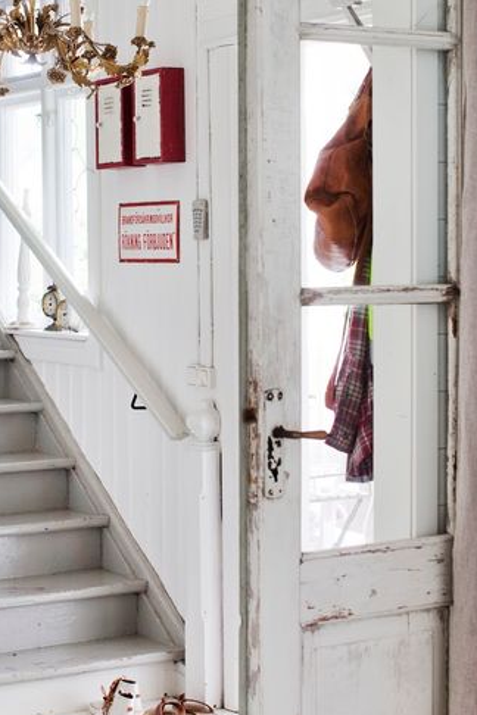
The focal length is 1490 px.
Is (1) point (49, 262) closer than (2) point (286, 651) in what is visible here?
No

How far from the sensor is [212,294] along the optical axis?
4786 mm

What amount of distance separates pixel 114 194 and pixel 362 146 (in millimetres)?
2483

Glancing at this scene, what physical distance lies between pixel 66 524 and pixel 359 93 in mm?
2747

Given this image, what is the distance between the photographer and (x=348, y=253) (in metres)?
2.91

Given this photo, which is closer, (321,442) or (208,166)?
(321,442)

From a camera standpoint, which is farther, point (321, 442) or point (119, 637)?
point (119, 637)

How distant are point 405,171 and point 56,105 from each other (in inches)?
134

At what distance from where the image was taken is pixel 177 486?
16.4 ft

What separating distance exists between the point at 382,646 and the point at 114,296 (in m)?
2.62

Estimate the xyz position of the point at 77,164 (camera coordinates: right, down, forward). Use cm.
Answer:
(-67, -80, 612)

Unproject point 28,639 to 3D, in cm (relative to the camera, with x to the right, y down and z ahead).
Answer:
(-69, 92, 492)

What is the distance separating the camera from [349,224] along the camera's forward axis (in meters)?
2.90

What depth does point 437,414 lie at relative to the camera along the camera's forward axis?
9.90 feet

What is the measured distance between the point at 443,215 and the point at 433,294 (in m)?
0.18

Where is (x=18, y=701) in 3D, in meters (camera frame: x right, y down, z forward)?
(-0.68, 1.05, 4.61)

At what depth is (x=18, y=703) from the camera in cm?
461

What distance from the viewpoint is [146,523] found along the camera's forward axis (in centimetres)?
521

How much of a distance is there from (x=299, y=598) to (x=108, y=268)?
2703mm

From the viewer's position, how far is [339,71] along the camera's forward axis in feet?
9.38

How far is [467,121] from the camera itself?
115 inches
